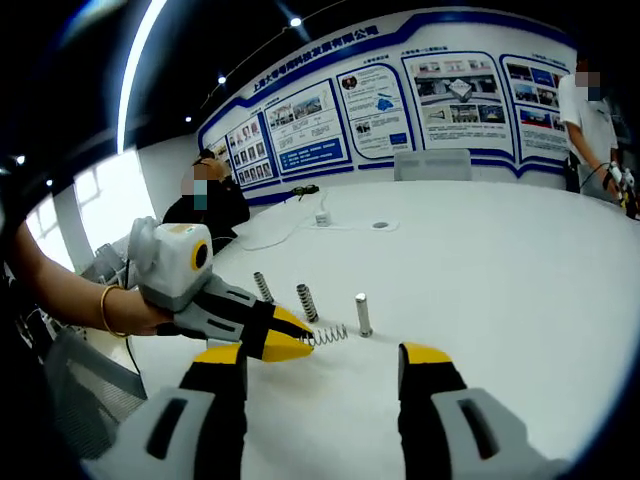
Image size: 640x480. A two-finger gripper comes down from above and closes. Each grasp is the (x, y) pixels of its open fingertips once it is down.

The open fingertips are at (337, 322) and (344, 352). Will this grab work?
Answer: Yes

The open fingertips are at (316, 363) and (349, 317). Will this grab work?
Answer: No

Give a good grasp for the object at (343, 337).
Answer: [[337, 325], [339, 350]]

